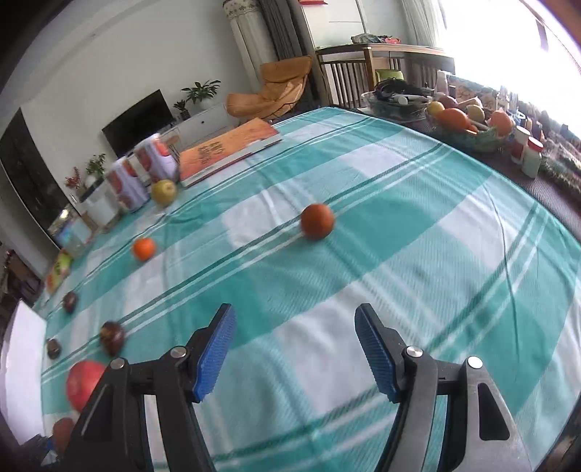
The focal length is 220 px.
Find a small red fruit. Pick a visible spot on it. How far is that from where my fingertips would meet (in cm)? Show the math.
Where the fingertips would meet: at (296, 311), depth ~ 12.9 cm
Small red fruit: at (317, 222), depth ~ 19.9 cm
Forward = object depth - fingertip depth = 19.9 - 12.9 = 7.0 cm
Right of the fingertips ~ 1.9 cm
Down from the fingertips ~ -6.2 cm
Distance = sqrt(forward**2 + right**2 + down**2) = sqrt(7.0**2 + 1.9**2 + (-6.2)**2) = 9.5 cm
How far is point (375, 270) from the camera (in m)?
0.174
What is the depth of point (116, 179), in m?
0.335
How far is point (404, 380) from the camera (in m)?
0.062
